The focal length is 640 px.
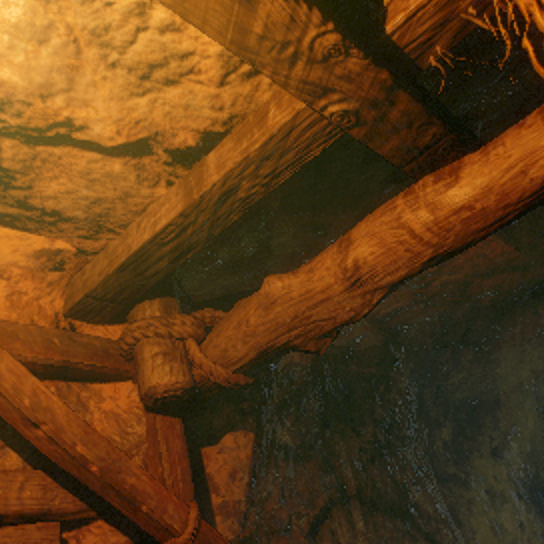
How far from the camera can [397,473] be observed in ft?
19.0

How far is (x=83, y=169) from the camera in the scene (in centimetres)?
308

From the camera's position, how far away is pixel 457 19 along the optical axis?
243cm

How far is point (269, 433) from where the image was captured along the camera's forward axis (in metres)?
4.80

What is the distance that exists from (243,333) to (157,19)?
1496mm

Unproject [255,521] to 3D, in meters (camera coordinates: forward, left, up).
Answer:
(4.30, 0.12, -1.77)

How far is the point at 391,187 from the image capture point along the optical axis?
3914 mm

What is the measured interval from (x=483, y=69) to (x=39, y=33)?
1.93 meters

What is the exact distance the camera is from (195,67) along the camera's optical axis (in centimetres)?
287

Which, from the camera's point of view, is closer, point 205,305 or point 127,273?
point 127,273

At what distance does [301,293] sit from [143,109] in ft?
3.52

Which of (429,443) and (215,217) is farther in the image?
(429,443)

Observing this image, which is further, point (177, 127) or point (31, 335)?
point (31, 335)

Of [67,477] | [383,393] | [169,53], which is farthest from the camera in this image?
[383,393]

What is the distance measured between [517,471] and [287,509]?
4.91 m

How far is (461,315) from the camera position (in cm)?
576

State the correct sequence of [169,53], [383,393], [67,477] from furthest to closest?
1. [383,393]
2. [67,477]
3. [169,53]

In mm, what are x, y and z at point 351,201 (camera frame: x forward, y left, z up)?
(3888, -477, 390)

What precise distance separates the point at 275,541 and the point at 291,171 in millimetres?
2913

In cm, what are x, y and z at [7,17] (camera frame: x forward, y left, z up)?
(255, 93, 87)

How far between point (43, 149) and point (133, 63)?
1.82ft

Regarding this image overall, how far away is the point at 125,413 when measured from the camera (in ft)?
12.0

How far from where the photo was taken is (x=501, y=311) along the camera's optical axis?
5917mm
